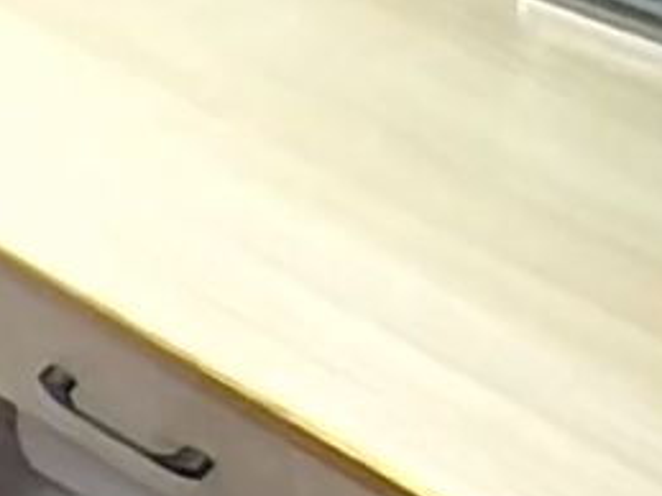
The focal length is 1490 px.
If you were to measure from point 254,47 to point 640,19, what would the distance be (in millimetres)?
264

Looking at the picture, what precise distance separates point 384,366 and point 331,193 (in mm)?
125

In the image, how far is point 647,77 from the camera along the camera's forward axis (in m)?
0.95

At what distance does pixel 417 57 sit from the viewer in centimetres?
101.1

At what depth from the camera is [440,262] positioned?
85.8 cm

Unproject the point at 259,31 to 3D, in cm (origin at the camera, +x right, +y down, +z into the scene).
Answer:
(-4.9, -14.9, 104.3)

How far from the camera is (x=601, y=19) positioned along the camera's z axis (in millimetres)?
979

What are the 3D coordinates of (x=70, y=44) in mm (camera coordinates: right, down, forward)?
(-171, -134, 1013)

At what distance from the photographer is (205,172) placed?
0.92 metres

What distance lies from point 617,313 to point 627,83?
0.18m

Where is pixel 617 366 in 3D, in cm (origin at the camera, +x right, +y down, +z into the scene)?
(15.8, 6.6, 80.9)

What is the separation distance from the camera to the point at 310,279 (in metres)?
0.86

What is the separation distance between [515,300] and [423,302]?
5.4cm

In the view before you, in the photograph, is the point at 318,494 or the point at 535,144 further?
the point at 535,144

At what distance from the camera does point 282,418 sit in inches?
31.79

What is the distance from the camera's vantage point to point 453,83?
0.99m

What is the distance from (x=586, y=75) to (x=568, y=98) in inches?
0.88

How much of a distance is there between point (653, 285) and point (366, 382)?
0.17 m

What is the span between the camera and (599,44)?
3.185 ft
